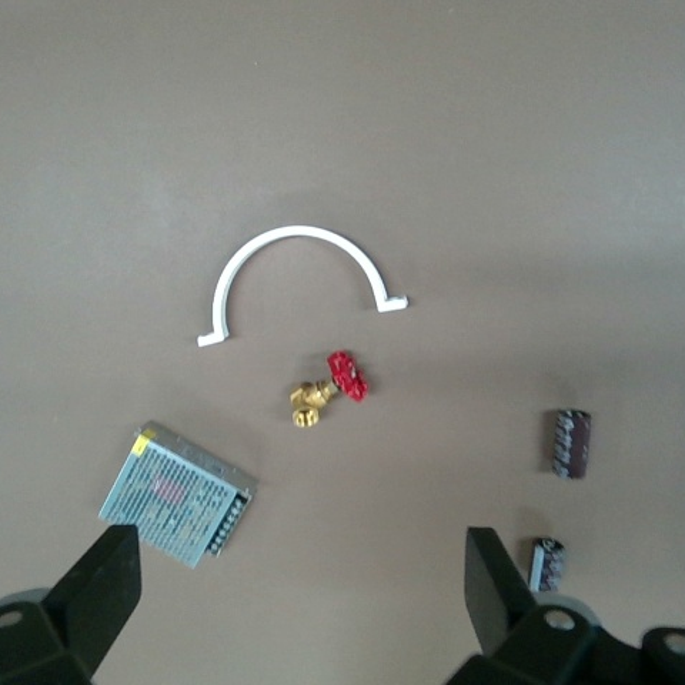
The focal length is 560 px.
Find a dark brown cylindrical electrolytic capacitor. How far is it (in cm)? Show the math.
Location: (571, 424)
Edges: (569, 478), (573, 410)
Apparent span = √((573 - 569)² + (478 - 410)²) = 68 px
Physical span ≈ 6.5 cm
Distance = focal length · physical span / apparent span = 560 · 6.5 / 68 = 53.5 cm
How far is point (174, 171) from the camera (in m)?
0.517
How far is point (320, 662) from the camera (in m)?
0.607
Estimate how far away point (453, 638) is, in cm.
59.2
